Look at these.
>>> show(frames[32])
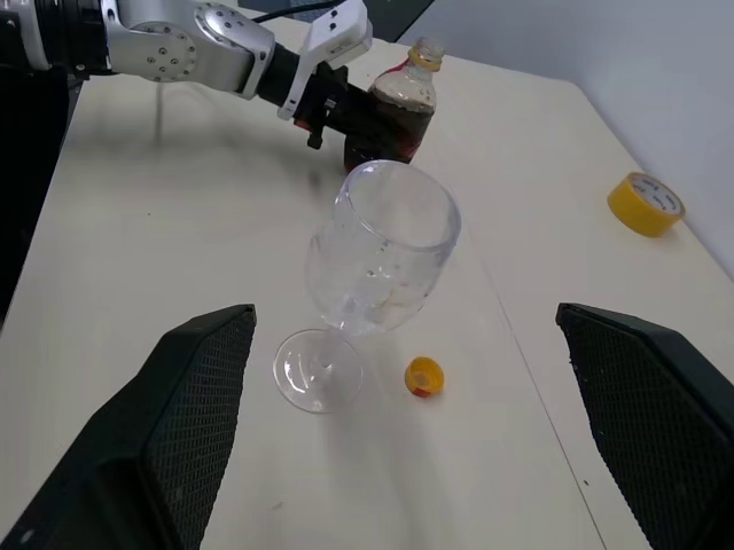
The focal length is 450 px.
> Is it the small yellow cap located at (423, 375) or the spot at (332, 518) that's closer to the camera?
the spot at (332, 518)
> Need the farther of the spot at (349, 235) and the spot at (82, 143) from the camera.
the spot at (82, 143)
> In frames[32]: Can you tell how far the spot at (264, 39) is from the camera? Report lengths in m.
0.377 meters
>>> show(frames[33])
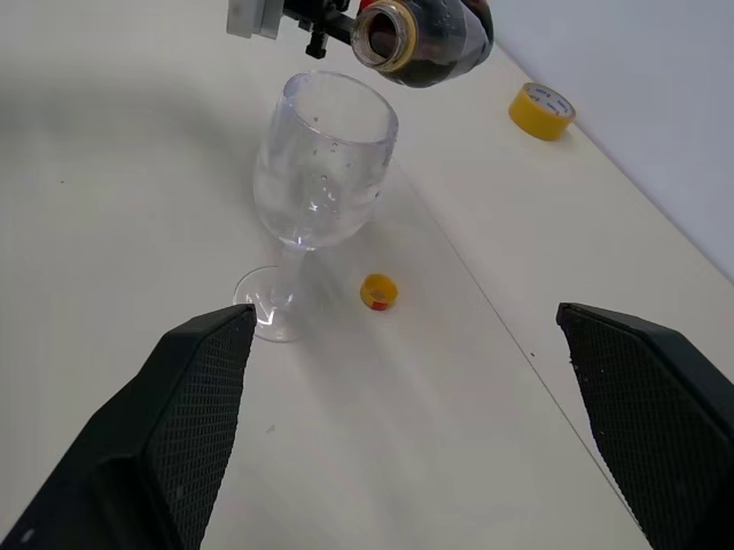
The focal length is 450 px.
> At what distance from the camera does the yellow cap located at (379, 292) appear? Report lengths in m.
0.372 meters
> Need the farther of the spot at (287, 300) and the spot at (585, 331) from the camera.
the spot at (287, 300)
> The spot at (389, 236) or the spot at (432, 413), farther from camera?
the spot at (389, 236)
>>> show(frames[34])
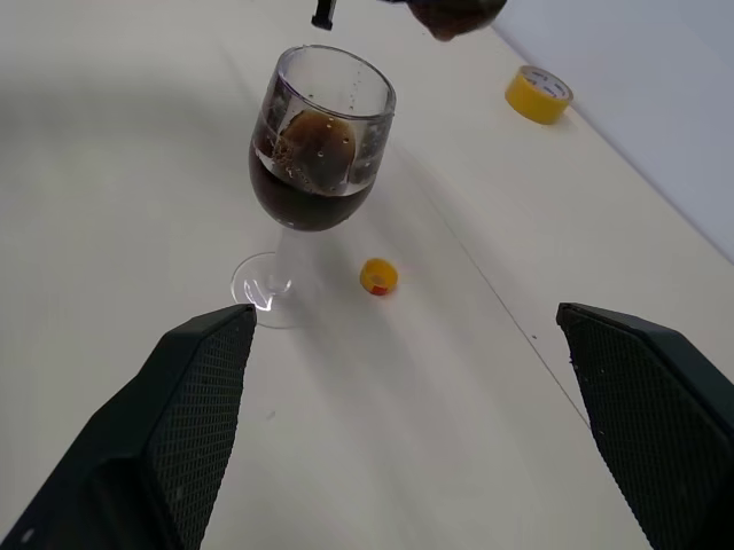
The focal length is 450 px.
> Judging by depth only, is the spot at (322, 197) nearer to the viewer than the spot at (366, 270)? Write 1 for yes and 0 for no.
1
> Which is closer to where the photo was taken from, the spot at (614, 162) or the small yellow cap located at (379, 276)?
the small yellow cap located at (379, 276)
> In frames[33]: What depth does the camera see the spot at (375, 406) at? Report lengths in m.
0.321 meters
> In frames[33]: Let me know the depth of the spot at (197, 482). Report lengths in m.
0.070 meters
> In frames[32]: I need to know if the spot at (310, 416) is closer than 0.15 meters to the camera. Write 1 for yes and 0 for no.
0
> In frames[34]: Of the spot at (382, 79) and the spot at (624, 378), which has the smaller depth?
the spot at (624, 378)
